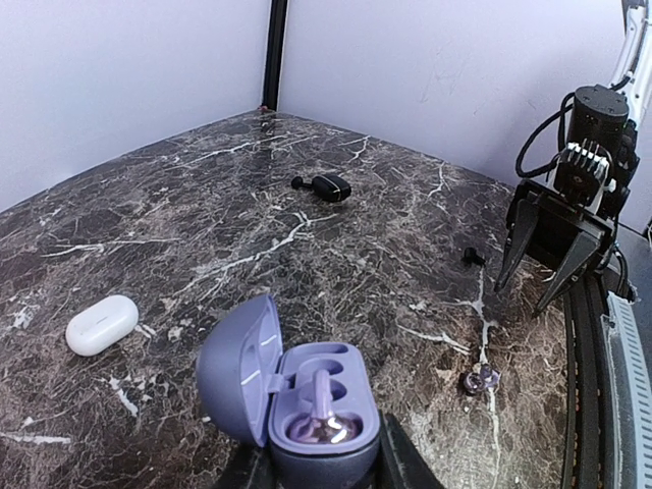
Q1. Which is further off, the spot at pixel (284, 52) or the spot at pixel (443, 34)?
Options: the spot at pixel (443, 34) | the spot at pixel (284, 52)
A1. the spot at pixel (284, 52)

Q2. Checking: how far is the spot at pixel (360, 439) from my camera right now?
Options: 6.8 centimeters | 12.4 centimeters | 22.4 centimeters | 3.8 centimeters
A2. 6.8 centimeters

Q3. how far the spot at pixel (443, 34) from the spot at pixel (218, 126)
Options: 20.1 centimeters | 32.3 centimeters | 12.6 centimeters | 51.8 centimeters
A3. 51.8 centimeters

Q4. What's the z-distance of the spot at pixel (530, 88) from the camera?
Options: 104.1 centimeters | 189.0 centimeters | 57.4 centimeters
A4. 57.4 centimeters

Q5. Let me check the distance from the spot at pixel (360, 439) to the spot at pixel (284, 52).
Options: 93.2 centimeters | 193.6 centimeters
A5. 93.2 centimeters

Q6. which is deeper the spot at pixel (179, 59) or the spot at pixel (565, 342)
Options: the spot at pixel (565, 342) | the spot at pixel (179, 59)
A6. the spot at pixel (179, 59)

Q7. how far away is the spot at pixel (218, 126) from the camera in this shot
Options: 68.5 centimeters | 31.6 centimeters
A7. 68.5 centimeters

